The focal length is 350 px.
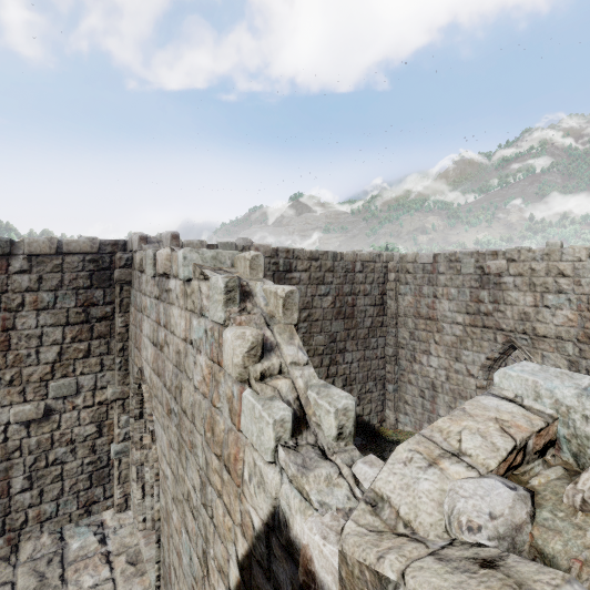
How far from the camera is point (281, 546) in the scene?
2472 mm

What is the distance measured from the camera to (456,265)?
11.8 m

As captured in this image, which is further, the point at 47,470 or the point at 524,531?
the point at 47,470

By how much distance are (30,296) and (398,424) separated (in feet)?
42.0

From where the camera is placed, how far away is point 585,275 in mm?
8793

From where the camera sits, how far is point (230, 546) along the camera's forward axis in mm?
3371

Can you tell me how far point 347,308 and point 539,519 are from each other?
463 inches

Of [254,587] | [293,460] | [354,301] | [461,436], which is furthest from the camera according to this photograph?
[354,301]

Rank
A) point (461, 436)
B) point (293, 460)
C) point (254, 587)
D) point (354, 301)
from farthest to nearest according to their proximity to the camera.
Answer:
point (354, 301), point (254, 587), point (293, 460), point (461, 436)

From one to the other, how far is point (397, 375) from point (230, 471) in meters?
11.9

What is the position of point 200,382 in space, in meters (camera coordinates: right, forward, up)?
(-1.06, 4.01, -0.97)

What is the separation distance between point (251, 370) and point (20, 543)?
935cm

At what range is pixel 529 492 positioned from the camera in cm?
126

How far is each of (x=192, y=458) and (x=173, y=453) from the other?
1113 mm

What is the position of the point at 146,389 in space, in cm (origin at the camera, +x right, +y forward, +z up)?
(-282, 679, -179)

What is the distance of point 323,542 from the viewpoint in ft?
6.32

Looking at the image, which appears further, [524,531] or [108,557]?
[108,557]

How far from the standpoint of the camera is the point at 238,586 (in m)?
3.23

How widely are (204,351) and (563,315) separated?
9.53 metres

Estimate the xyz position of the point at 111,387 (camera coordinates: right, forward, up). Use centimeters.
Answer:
(-448, 869, -224)

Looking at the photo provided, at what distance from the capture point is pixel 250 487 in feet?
9.37

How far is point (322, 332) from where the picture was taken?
12.4m

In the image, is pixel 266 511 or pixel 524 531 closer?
pixel 524 531
